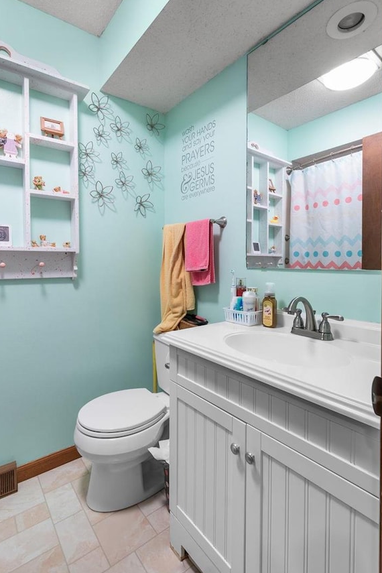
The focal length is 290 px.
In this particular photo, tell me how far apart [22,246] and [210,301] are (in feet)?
3.44

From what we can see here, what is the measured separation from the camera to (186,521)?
1076 mm

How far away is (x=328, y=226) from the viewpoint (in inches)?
44.6

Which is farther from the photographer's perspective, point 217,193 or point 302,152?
point 217,193

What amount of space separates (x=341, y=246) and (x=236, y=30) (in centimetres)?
106

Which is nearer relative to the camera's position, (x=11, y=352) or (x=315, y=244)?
(x=315, y=244)

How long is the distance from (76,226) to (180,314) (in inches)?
30.6

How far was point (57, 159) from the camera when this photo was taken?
5.23 feet

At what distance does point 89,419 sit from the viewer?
132cm

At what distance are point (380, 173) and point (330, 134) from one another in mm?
268

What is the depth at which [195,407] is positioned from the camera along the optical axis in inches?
40.1

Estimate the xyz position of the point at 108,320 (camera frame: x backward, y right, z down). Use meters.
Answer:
(-1.82, -0.53, 0.22)

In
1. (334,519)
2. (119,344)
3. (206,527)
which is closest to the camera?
(334,519)

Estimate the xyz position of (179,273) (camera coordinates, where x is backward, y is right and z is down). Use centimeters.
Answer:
(-173, -7, -8)

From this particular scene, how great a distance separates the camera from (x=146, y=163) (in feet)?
6.30

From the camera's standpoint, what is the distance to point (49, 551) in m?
1.16

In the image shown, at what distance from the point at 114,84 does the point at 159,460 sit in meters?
2.04

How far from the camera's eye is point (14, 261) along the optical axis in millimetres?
1473

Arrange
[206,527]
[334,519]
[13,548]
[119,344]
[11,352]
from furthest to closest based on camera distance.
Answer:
[119,344], [11,352], [13,548], [206,527], [334,519]

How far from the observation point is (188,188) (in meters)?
1.79

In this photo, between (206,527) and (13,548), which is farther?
(13,548)

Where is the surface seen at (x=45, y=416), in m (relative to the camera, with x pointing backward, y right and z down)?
(-1.61, -0.83, 0.74)

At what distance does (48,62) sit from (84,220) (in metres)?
0.85
